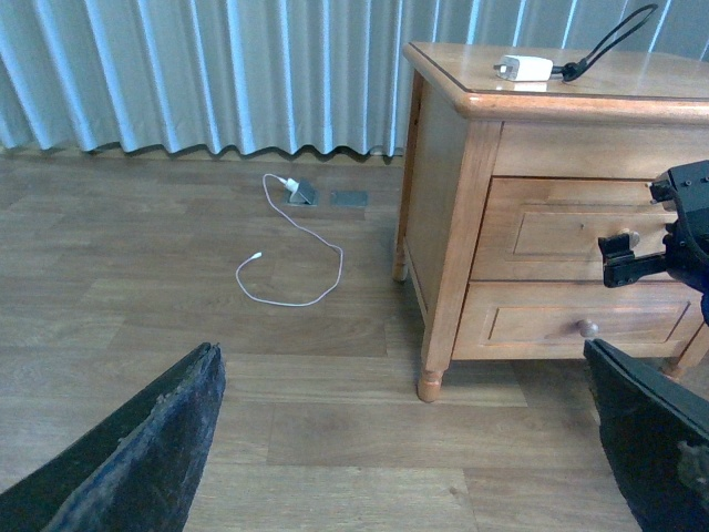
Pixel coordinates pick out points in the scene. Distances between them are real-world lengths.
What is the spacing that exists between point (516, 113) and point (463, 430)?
491mm

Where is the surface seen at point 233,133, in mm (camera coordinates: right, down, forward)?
(-471, -539, 1716)

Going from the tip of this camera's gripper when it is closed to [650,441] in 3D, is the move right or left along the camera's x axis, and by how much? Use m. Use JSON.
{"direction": "right", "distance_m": 0.045}

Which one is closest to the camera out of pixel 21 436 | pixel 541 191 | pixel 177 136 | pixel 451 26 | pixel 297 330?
pixel 541 191

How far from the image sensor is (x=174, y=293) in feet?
3.32

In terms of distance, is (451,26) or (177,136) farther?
(177,136)

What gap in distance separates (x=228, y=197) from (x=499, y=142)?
1.13 meters

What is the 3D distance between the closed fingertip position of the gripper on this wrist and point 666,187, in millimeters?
432

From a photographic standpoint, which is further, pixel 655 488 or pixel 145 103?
pixel 145 103

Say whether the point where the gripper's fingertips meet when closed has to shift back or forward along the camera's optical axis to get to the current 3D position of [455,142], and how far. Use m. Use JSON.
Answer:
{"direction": "forward", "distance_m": 0.422}

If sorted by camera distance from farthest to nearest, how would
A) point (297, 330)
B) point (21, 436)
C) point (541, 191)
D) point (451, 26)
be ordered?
point (451, 26) > point (297, 330) > point (21, 436) > point (541, 191)

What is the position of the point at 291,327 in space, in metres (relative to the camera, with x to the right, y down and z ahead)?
(-0.129, 0.115, 0.921)

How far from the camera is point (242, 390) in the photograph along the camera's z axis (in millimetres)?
778

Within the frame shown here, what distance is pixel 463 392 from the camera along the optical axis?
77.8 cm

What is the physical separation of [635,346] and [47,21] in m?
1.86

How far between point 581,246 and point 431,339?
0.797ft

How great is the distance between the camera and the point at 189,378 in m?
0.08

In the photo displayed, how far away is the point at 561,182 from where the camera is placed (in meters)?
0.52

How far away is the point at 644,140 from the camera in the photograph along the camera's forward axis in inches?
19.49

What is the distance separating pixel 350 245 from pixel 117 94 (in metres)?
1.08

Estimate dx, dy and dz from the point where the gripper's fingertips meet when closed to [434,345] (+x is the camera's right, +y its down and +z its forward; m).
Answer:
(0.114, 0.090, 0.570)

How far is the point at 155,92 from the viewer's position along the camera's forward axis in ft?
5.16

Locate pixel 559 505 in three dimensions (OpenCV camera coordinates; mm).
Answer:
(287, 326, 611)

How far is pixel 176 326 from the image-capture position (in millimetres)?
917

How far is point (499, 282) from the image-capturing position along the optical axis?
0.60m

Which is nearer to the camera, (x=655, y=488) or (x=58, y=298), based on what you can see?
(x=655, y=488)

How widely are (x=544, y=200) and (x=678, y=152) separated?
0.16 meters
